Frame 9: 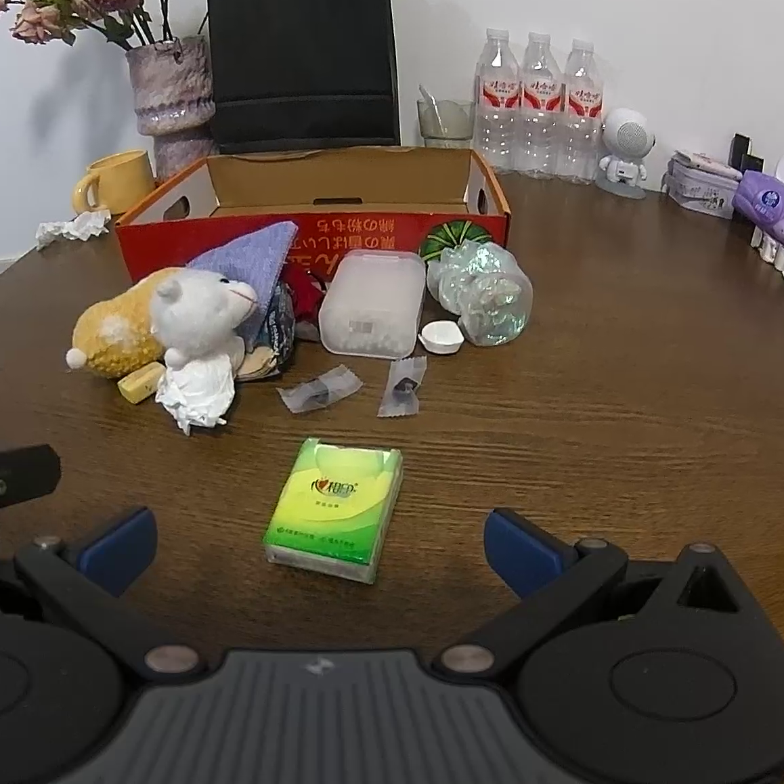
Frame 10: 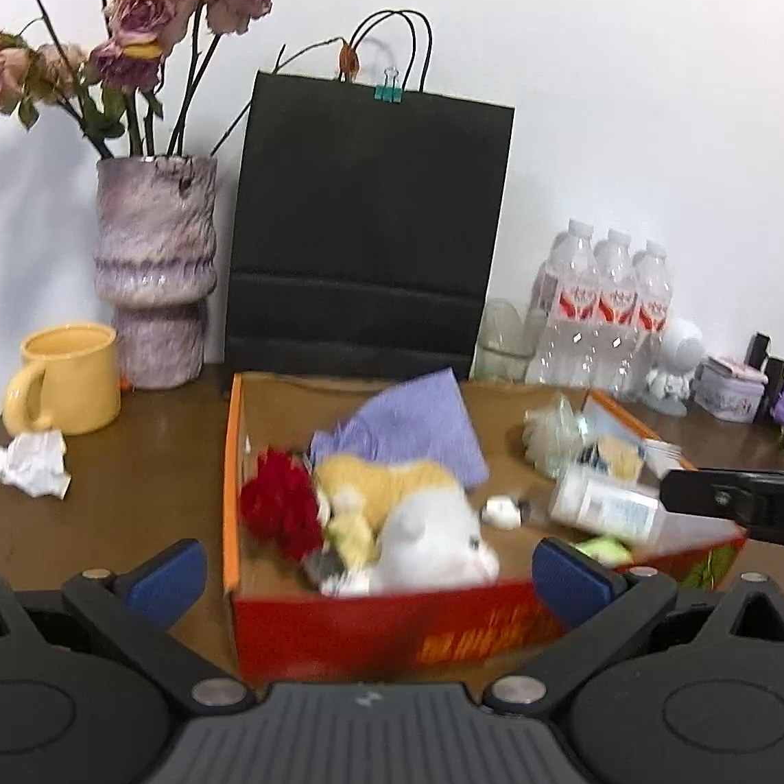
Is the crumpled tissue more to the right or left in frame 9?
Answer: Left
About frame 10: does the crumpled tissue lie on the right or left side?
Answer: Left
